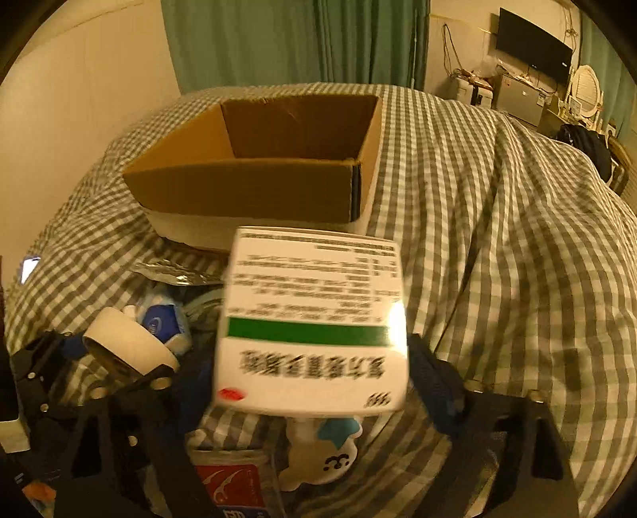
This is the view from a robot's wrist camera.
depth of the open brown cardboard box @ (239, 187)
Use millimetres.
155 millimetres.
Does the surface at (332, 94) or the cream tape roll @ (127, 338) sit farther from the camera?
The surface at (332, 94).
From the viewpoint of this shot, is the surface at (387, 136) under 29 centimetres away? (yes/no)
No.
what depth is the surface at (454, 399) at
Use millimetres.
63 millimetres.
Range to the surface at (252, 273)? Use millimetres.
97 millimetres.
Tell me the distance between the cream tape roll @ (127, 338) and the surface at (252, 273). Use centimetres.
11.2 centimetres.
